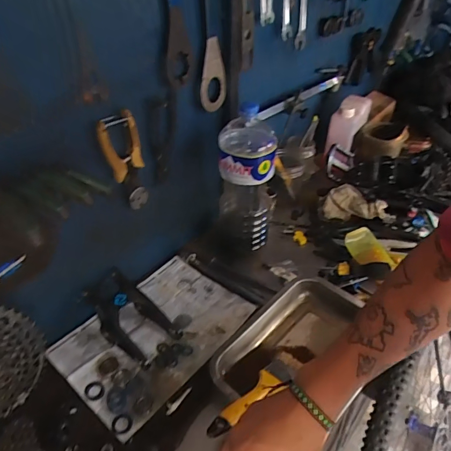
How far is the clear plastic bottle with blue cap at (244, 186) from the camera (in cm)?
74.4
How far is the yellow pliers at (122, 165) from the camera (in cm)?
59.5
